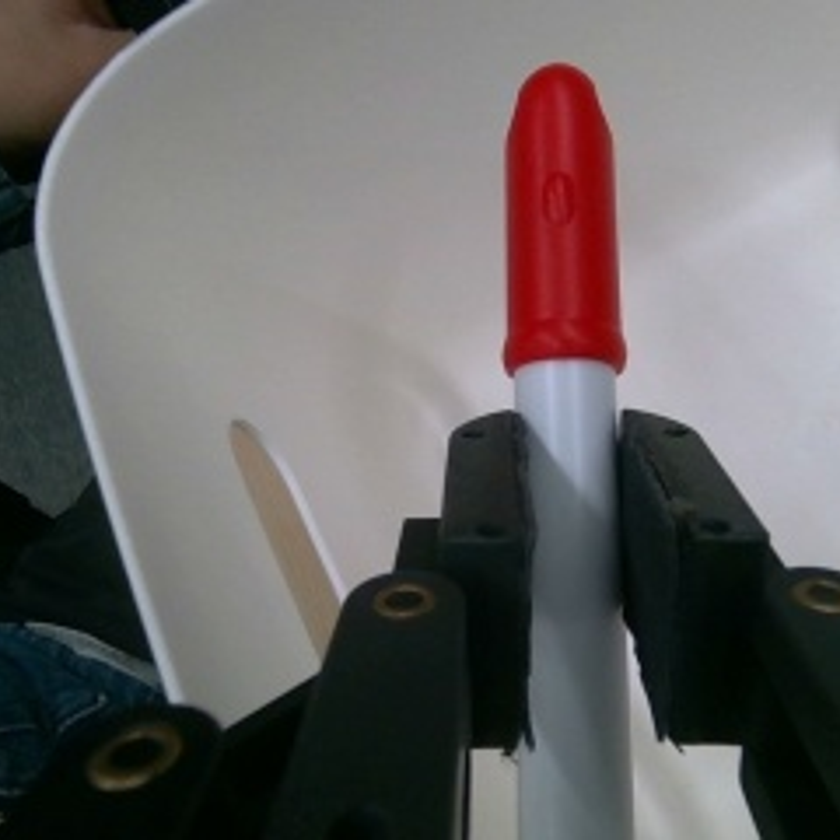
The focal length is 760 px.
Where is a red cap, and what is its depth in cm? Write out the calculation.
Position in the image: (565, 211)
Opposite edges: (509, 220), (614, 220)
Size in pixels = 614 - 509 = 105 px
Actual size ≈ 1.4 cm
Depth = focal length × actual size / size in pixels = 760 × 1.4 / 105 = 10.1 cm
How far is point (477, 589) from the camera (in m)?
0.07
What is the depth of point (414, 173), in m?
0.18
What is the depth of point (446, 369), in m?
0.24
